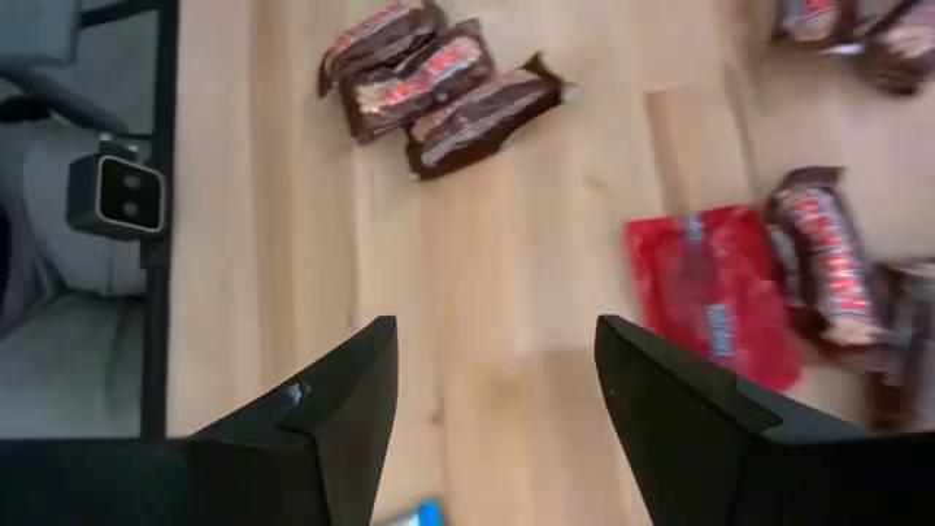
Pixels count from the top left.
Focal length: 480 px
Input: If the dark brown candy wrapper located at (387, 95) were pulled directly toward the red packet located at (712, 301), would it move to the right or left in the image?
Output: Right
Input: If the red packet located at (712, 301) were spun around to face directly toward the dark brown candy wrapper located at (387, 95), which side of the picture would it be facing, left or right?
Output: Left
